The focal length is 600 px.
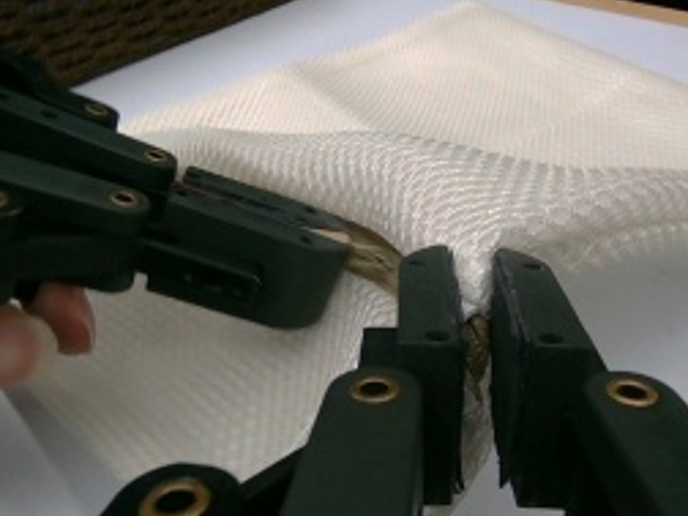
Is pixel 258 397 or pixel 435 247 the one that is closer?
pixel 435 247

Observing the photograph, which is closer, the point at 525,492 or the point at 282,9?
the point at 525,492

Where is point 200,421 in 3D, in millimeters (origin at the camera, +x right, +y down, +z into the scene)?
(-45, 52, 194)

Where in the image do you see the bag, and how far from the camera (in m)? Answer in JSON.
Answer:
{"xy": [550, 140], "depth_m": 0.295}

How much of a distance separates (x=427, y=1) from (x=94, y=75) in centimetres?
25.3

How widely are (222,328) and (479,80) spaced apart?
0.735 feet

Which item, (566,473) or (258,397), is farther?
(258,397)

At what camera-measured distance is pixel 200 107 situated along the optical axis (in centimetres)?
34.2

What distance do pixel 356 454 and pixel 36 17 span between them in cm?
39.2

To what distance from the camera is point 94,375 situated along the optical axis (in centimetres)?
21.4

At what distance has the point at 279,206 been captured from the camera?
0.470 feet

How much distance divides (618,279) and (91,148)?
0.184 meters

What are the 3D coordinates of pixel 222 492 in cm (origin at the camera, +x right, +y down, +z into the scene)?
(-1.2, 2.3, 5.9)

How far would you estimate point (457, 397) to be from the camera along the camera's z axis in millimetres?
78

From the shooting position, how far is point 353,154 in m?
0.172

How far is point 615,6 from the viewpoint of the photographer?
0.443 meters

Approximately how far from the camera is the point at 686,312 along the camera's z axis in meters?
0.204

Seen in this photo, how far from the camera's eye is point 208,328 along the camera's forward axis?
217 mm
